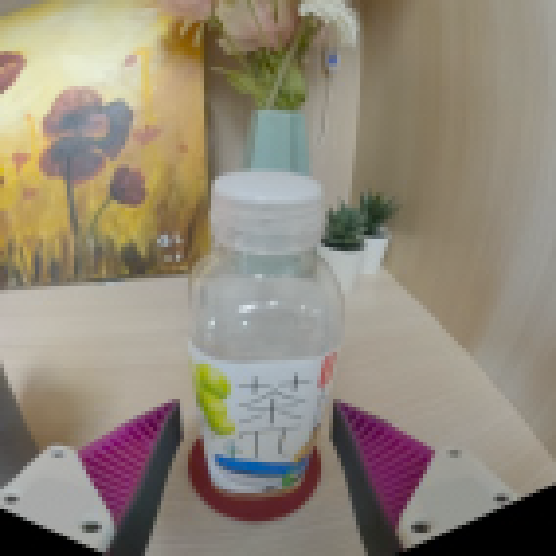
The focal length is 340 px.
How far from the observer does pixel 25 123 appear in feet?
0.978

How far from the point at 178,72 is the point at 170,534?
44.0 centimetres

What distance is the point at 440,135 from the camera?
32.3 cm

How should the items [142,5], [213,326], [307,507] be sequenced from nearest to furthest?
[213,326] → [307,507] → [142,5]

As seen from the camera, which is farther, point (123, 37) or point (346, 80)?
point (346, 80)

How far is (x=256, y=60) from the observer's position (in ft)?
1.017

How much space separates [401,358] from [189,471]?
0.219 meters

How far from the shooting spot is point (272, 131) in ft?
1.065

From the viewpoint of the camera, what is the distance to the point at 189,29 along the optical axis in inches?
11.88

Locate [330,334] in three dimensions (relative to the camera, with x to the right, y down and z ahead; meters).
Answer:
(0.019, 0.021, 0.123)

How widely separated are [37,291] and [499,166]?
0.540 m

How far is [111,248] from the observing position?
1.233ft

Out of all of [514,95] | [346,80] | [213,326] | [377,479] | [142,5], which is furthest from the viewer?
[346,80]

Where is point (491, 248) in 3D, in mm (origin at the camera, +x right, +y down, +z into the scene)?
(205, -27, 279)

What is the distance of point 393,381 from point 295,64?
32.0 cm

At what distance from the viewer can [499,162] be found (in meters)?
0.250

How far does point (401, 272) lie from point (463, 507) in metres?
0.397

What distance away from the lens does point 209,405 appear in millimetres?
132

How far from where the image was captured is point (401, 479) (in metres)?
0.089

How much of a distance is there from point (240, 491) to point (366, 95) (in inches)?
20.21

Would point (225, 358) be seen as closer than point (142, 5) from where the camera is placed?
Yes

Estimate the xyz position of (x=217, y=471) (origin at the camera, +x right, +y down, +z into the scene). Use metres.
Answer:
(-0.031, 0.106, 0.163)

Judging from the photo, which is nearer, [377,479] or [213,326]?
[377,479]
